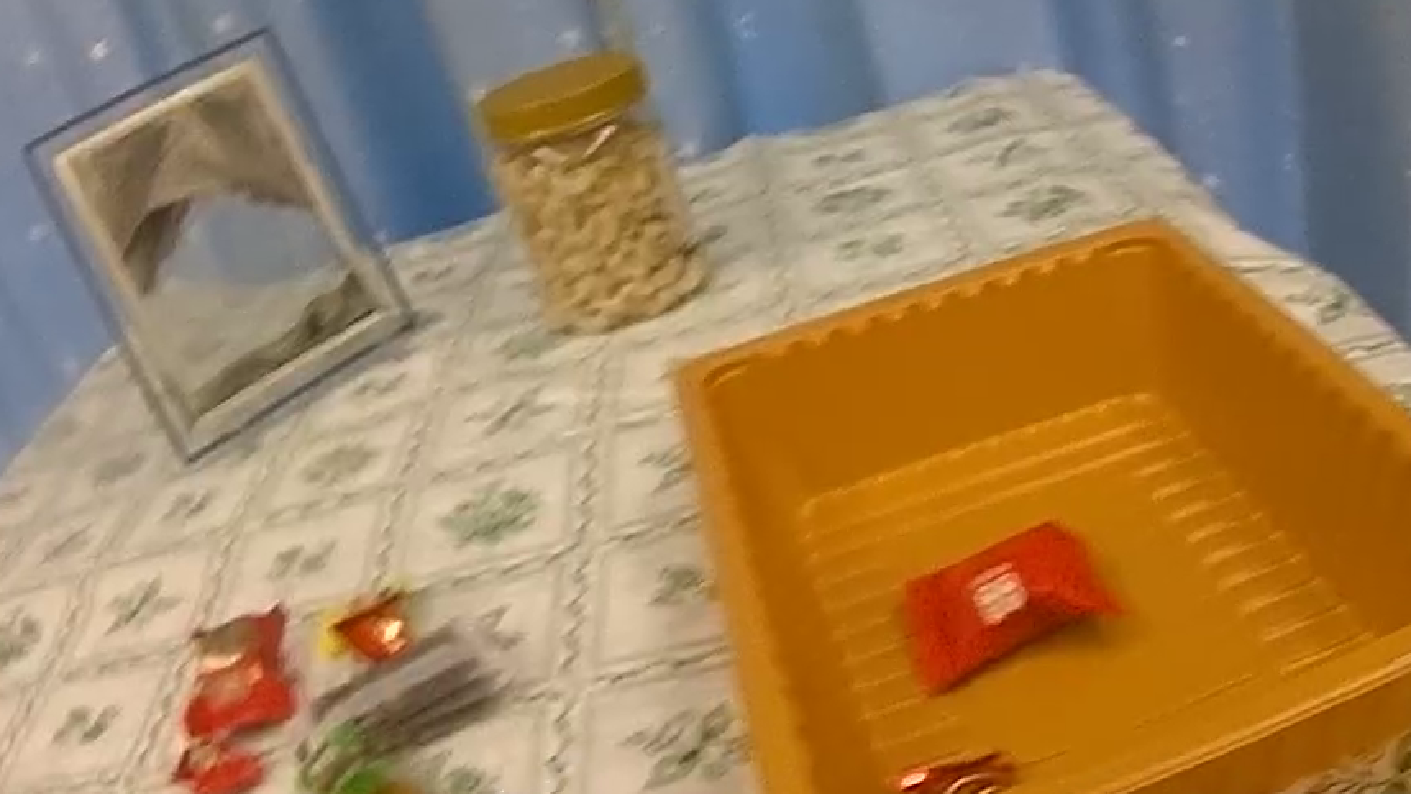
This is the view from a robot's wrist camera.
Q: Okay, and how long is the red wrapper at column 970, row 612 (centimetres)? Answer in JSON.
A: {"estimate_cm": 6.6}
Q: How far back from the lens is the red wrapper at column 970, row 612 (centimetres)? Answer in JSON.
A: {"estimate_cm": 39.0}
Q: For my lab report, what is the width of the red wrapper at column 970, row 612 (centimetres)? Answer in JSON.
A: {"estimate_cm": 3.3}
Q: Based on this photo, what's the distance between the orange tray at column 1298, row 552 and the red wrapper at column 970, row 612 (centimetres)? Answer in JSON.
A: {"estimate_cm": 11.7}
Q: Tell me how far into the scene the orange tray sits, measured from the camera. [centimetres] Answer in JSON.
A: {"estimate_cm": 39.5}
